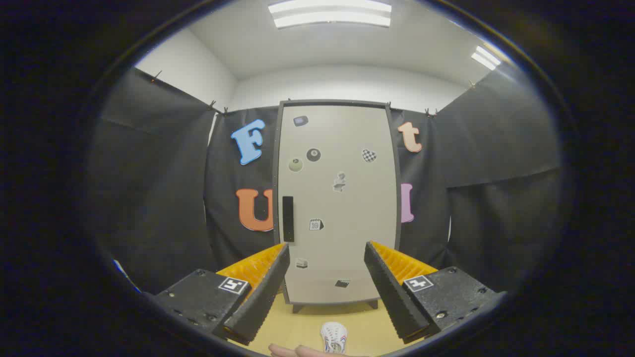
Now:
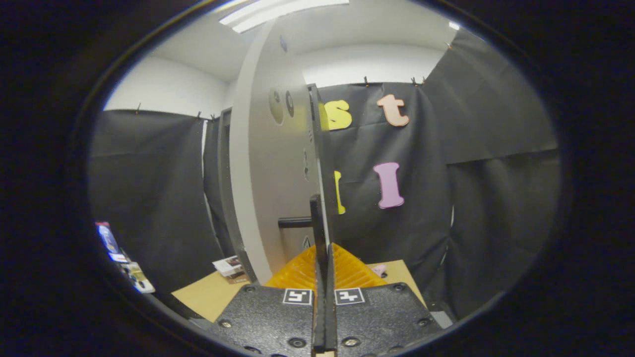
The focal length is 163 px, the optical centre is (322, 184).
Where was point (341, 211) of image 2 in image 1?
hidden
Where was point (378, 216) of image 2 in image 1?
hidden
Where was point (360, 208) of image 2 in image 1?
hidden
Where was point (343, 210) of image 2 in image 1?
hidden
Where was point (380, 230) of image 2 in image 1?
hidden
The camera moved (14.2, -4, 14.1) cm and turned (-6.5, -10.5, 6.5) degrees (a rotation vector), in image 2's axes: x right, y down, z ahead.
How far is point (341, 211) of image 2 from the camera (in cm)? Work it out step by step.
Match in image 1: hidden, so can't triangulate
Depth ≈ 106.7 cm
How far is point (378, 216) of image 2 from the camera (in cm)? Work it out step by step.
Match in image 1: hidden, so can't triangulate
Depth ≈ 101.0 cm
